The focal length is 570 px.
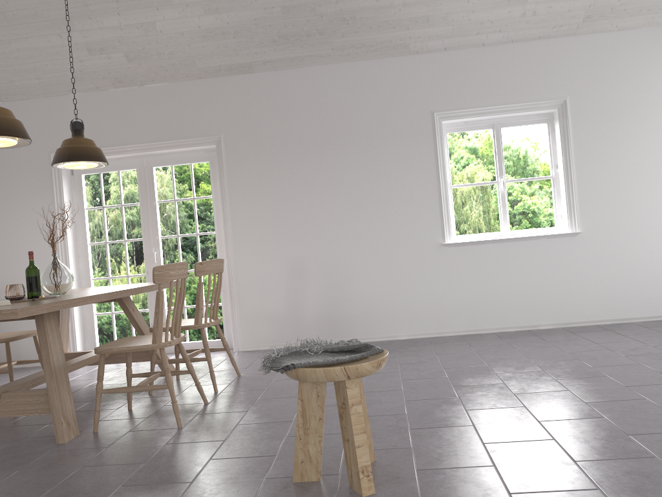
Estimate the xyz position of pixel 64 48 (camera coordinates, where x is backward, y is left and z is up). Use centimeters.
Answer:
(-521, 242, 181)

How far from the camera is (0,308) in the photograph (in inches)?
113

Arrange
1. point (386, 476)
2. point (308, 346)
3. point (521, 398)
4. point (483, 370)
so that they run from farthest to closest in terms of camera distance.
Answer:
point (483, 370) > point (521, 398) > point (308, 346) > point (386, 476)

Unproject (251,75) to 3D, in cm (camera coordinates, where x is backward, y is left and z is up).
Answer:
(-548, 76, 165)

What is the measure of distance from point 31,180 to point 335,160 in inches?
119

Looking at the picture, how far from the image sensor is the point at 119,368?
5136mm

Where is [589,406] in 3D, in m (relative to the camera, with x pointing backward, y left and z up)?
(-2.89, -1.30, -0.79)

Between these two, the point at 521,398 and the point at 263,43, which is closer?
the point at 521,398

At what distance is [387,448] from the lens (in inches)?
99.6

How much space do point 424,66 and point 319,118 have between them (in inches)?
43.1

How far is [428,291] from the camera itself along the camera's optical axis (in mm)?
5353

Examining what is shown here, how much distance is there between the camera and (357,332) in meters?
5.41

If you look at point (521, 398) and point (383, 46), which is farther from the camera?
point (383, 46)

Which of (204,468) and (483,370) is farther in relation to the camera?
(483,370)

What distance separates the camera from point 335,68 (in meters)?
5.42

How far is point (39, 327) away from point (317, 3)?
339cm

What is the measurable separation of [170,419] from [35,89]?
3915 mm

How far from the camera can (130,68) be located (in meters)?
5.40

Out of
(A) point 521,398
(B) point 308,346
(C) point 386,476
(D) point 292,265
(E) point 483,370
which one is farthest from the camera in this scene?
(D) point 292,265

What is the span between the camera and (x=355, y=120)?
213 inches

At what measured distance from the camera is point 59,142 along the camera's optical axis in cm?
565

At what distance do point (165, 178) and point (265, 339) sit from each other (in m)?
1.91

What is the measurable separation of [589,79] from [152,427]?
4.66 m
